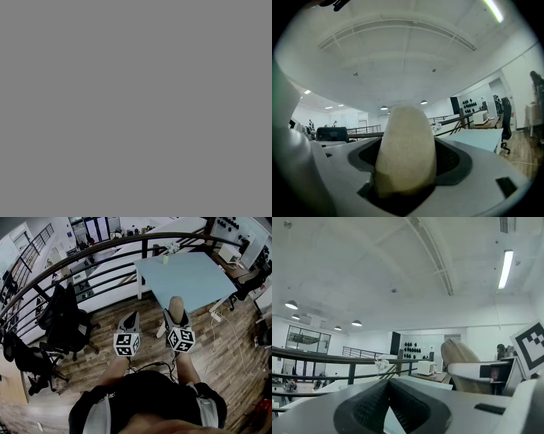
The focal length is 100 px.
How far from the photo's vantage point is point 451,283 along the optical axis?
120.95 inches

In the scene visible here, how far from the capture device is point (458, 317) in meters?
3.383

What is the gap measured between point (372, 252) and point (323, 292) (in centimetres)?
353.8

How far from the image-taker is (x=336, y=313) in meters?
5.549

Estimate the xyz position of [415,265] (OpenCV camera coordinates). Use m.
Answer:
(0.289, -1.853, 2.782)

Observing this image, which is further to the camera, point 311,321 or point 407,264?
point 311,321

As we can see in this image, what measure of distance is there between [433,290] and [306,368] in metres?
9.740

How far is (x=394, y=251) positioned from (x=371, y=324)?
4144mm

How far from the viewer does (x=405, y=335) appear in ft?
21.695

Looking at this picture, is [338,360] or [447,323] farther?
[447,323]

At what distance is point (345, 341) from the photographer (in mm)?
6578

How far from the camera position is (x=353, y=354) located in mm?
5833

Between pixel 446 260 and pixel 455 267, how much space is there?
55.7cm

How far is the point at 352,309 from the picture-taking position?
210.76 inches

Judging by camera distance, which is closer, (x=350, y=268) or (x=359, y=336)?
(x=350, y=268)

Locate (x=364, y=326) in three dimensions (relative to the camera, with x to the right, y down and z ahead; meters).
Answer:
(-2.718, 0.071, 5.695)

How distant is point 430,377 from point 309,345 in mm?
8182

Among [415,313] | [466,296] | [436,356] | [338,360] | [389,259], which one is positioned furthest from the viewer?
[436,356]

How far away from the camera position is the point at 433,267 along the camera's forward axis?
281.1 cm

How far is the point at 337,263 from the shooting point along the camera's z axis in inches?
92.13

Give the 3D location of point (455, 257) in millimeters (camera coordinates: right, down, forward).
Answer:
(1350, -1793, 2282)

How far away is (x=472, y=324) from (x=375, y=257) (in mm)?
3616

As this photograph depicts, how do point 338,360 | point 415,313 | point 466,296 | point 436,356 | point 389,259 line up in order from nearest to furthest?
point 338,360
point 389,259
point 466,296
point 415,313
point 436,356
